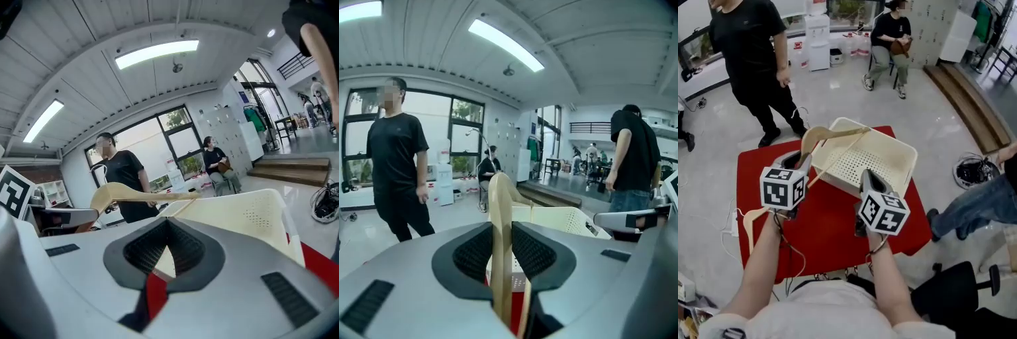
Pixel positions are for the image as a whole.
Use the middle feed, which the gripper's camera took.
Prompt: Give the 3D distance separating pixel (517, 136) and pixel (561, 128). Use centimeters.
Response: Close to 457 centimeters.

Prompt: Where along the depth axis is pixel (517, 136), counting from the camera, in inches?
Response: 117 inches.

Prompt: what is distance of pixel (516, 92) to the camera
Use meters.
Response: About 2.62 meters from the camera.

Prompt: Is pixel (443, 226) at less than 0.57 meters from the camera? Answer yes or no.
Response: No.

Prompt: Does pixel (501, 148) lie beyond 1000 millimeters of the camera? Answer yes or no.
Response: Yes.

